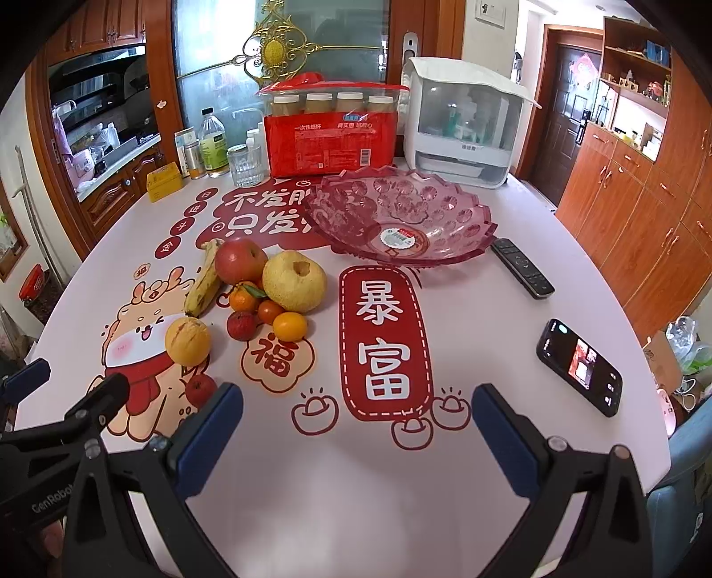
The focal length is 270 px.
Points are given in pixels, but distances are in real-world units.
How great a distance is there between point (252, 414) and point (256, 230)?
12.20 inches

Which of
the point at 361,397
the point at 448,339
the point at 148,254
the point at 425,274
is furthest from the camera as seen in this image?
the point at 148,254

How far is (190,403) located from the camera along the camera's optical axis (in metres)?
0.220

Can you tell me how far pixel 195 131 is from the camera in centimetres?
58.9

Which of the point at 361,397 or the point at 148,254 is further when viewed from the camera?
the point at 148,254

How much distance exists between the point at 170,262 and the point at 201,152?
39.3 cm

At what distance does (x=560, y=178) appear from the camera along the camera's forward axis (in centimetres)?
209.3

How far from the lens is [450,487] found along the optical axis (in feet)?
0.640

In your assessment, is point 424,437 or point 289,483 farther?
point 424,437

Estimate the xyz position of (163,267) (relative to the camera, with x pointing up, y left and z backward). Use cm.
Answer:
(6.5, 32.8, -37.3)

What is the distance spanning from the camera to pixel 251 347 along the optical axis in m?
0.286

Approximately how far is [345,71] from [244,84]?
286 mm

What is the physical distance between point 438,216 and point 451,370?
269 millimetres

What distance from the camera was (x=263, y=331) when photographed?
300 millimetres

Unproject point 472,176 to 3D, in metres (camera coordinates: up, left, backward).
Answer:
(0.316, -0.281, -0.567)

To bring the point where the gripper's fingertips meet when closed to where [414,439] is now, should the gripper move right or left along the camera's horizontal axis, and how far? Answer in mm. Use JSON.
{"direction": "right", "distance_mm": 52}

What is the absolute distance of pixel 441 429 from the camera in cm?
23.3

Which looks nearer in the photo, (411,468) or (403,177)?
(411,468)

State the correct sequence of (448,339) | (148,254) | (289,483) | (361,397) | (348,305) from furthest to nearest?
(148,254)
(348,305)
(448,339)
(361,397)
(289,483)

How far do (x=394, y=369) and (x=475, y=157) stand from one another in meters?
0.511

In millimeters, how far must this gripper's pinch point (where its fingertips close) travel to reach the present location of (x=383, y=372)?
149

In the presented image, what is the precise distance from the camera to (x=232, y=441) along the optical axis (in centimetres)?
21.7

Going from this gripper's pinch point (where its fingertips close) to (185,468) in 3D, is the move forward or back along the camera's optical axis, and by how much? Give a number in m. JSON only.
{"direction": "back", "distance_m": 0.071}

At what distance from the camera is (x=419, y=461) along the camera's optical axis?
0.701 feet

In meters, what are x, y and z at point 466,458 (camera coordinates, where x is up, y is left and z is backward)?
(-0.144, -0.102, -0.213)

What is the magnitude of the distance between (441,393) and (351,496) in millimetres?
135

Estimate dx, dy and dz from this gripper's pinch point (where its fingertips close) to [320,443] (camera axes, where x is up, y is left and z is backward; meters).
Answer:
(-0.089, 0.035, -0.094)
